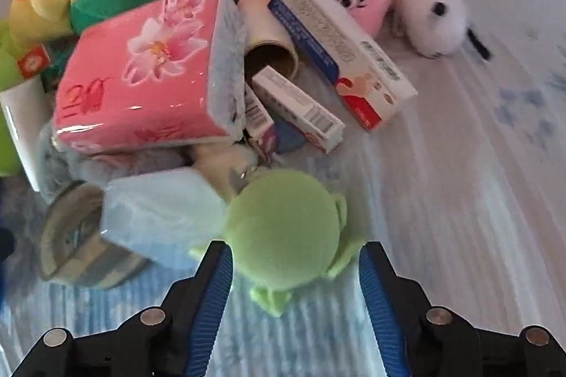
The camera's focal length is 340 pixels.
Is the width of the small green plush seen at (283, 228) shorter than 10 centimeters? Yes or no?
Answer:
Yes.
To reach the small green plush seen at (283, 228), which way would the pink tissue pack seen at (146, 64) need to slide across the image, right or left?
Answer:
right
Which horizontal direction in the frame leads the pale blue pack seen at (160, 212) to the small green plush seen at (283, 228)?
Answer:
right
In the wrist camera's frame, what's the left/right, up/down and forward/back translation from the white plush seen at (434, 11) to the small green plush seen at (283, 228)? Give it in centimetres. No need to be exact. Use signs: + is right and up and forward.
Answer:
-11, -14, -7
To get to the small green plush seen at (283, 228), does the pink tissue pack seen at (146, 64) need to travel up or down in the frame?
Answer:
down
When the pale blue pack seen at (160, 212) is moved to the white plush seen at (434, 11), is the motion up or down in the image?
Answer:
up
